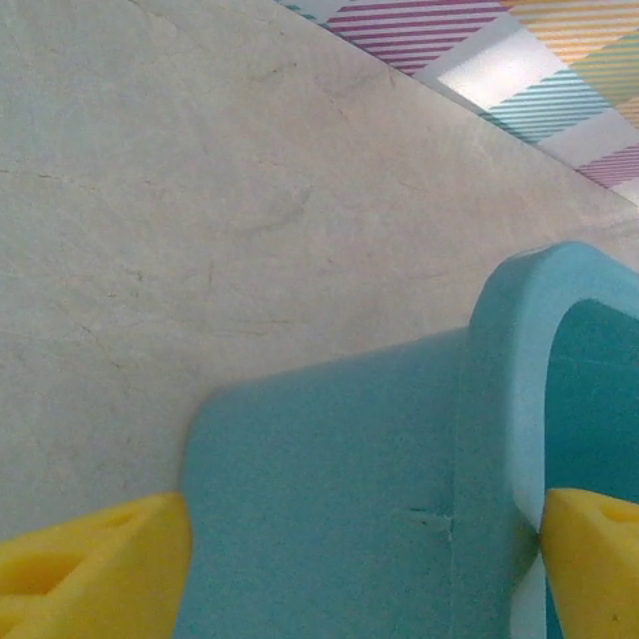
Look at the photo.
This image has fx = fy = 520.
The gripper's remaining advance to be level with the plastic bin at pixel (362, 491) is 3 cm.
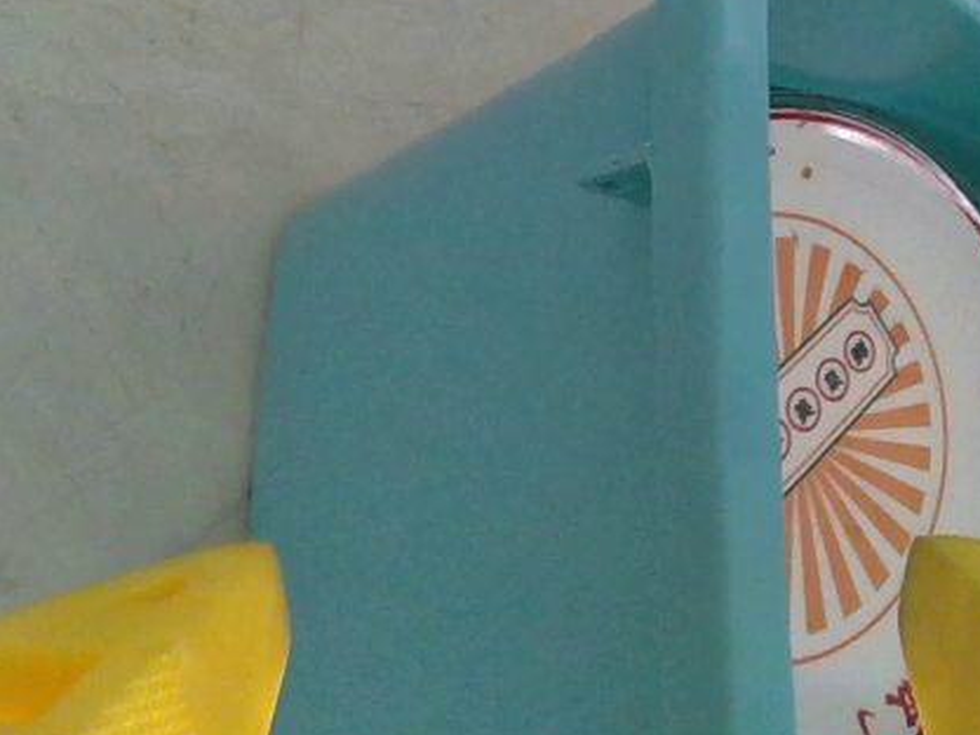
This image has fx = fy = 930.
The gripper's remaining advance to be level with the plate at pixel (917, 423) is 13 cm.
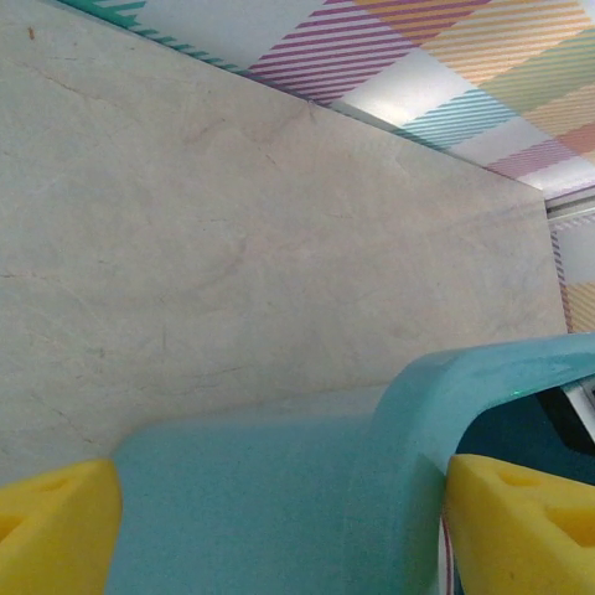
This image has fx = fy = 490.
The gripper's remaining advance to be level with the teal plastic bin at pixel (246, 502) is 4 cm.
